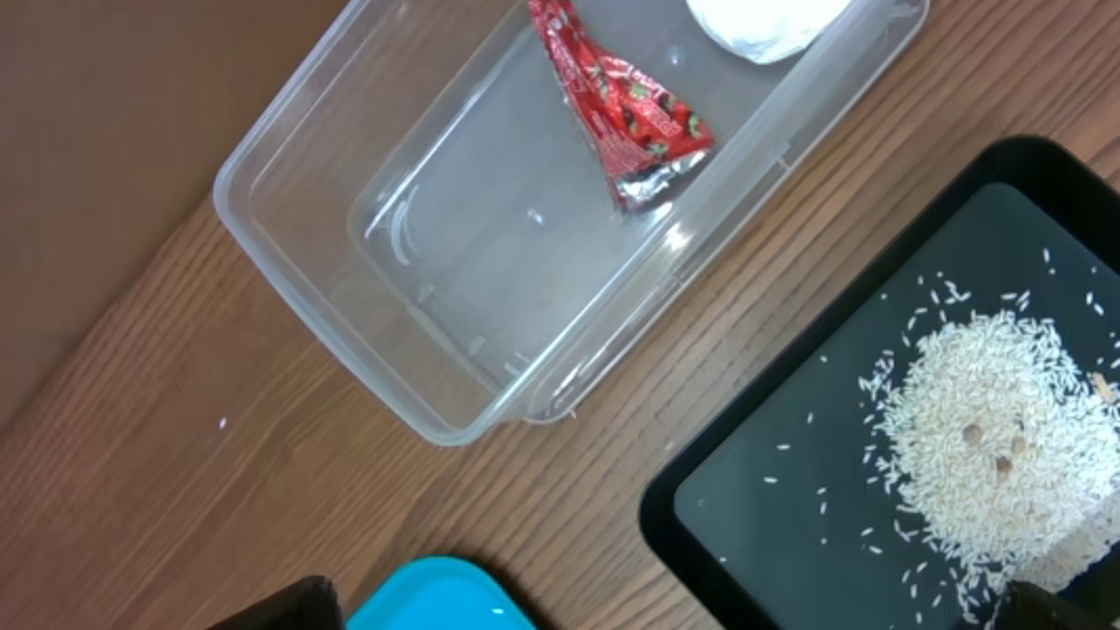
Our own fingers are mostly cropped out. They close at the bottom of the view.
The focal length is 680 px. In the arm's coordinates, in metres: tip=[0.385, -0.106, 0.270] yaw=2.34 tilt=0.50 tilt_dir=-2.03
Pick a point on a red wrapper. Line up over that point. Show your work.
Red wrapper: at (650, 132)
Spot straight below the gripper: (758, 452)
Offset right in the picture ≈ -0.058 m
Offset up in the picture ≈ 0.170 m
Picture right, in the arm's axes = (cos(yaw), sin(yaw)) = (cos(2.34), sin(2.34)) = (-0.696, 0.718)
Picture up, in the arm's axes = (-sin(yaw), cos(yaw)) = (-0.718, -0.696)
Move = offset right × picture right + offset up × picture up = -0.058 × (-0.696, 0.718) + 0.170 × (-0.718, -0.696) = (-0.082, -0.160) m
New position = tip + move = (0.385, -0.106) + (-0.082, -0.160) = (0.303, -0.266) m
Length of the move = √((-0.082)² + (-0.160)²) = 0.180 m
Lined up before the move (within 0.02 m)? 0.180 ≥ 0.02, so no
